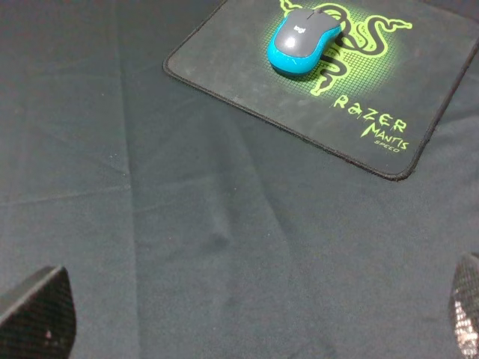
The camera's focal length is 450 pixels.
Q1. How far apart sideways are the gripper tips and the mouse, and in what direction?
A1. right by 6.2 cm

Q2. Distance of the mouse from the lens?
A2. 44.6 cm

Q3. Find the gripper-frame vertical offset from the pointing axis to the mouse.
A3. up by 3.6 cm

